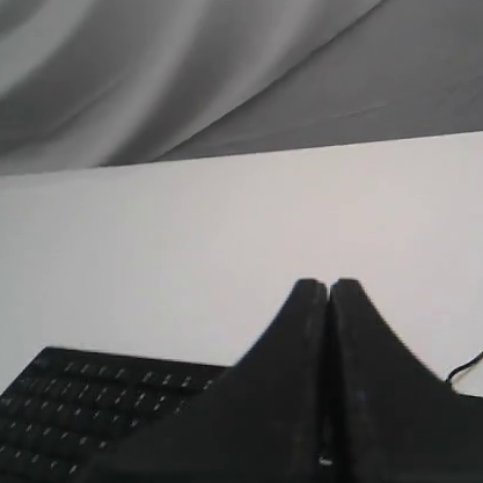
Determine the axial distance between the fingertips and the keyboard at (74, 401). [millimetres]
The keyboard at (74, 401) is 245 mm ahead.
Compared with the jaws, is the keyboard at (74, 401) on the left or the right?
It's left for the keyboard at (74, 401).
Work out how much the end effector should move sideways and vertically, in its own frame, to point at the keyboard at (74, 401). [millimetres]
Move the gripper 179 mm left and 221 mm down.
